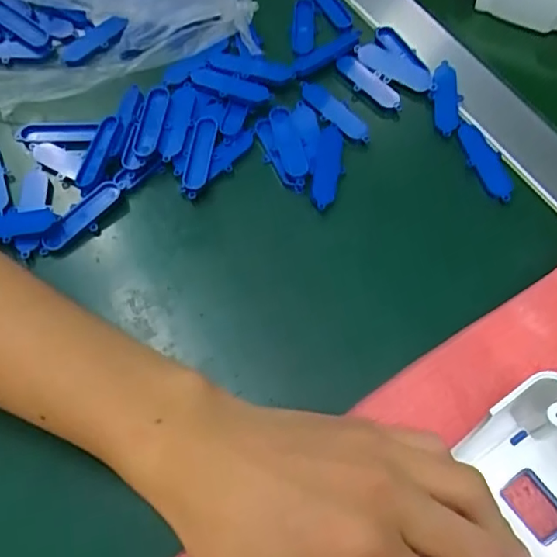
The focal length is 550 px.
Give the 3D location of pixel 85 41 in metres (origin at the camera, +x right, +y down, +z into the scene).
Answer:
(-0.131, -0.161, 0.373)

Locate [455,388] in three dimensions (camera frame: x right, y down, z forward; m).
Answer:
(0.085, 0.052, 0.262)

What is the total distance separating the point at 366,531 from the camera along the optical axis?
18.0 cm

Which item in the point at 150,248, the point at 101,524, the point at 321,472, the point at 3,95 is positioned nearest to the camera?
the point at 321,472

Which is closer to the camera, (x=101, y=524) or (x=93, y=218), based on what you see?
(x=101, y=524)

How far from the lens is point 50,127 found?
33.7 cm

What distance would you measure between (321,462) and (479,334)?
0.12m

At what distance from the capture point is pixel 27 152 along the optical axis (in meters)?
0.34

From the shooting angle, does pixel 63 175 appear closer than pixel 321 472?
No

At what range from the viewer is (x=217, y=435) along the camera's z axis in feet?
0.69

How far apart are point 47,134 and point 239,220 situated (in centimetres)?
13.3

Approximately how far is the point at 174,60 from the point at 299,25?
9.2 centimetres

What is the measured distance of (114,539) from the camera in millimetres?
259

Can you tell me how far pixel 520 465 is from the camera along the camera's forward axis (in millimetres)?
240

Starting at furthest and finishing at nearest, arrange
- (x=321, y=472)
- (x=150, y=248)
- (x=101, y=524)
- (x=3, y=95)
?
(x=3, y=95), (x=150, y=248), (x=101, y=524), (x=321, y=472)

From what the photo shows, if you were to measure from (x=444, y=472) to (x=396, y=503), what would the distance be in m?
0.03

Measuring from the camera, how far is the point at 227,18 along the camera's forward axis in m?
0.36

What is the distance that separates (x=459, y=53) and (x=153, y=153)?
98.3 centimetres

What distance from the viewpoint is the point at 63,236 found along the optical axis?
1.005 feet

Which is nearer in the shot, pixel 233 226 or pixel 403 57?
pixel 233 226

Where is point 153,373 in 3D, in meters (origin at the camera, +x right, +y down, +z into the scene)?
(-0.052, 0.040, 0.228)

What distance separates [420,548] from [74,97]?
0.31 metres

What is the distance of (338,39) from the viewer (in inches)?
14.04
